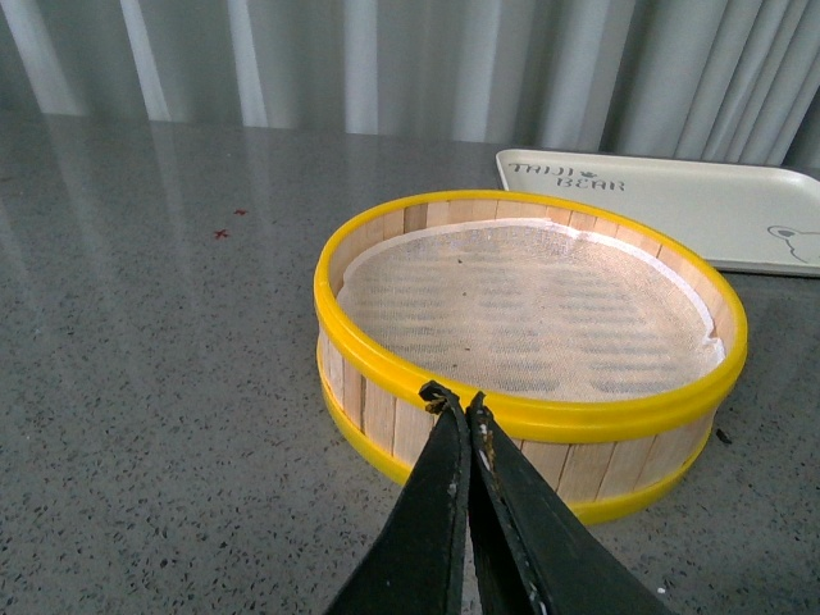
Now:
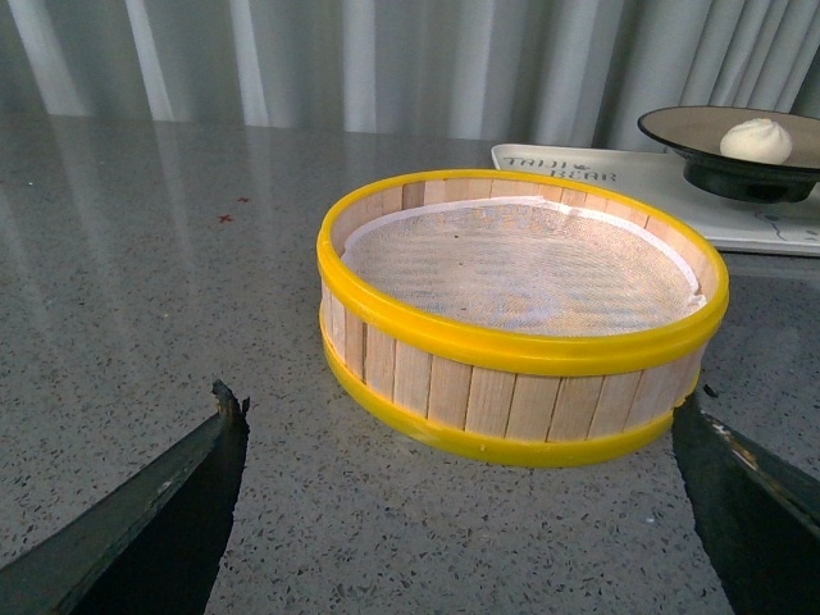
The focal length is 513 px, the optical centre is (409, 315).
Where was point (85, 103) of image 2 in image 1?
[78, 101]
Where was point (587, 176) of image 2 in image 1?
[595, 184]
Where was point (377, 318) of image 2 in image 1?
[375, 374]
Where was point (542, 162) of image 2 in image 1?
[548, 168]
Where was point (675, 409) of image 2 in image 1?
[688, 463]
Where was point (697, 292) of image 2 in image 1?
[712, 334]
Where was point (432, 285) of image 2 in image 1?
[434, 319]
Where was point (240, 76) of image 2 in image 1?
[238, 75]
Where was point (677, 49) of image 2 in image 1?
[689, 51]
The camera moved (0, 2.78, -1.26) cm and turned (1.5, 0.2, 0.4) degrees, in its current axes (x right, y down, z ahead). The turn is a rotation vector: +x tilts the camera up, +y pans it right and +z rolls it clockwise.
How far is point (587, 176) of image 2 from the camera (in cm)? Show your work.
In image 1: (595, 184)
Lens distortion: small
With the camera's turn undone = (595, 184) rotated by (-1.5, -0.2, -0.4) degrees = (591, 197)
Disparity in y = 197 - 176 = 21 px
Pixels from centre = 197 - 315 = -118 px
Depth = (focal length × move down - pixels from centre × move ahead) / disparity = (513 × 2.78 - (-118) × (-1.26)) / 21 = (1426.14 - 148.68) / 21 = 1277.46 / 21 = 60.8 cm
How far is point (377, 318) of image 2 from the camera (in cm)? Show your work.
In image 1: (375, 374)
Lens distortion: small
With the camera's turn undone = (375, 374) rotated by (-1.5, -0.2, -0.4) degrees = (374, 388)
Disparity in y = 388 - 318 = 70 px
Pixels from centre = 388 - 315 = 73 px
Depth = (focal length × move down - pixels from centre × move ahead) / disparity = (513 × 2.78 - 73 × (-1.26)) / 70 = (1426.14 - (-91.98)) / 70 = 1518.12 / 70 = 21.7 cm
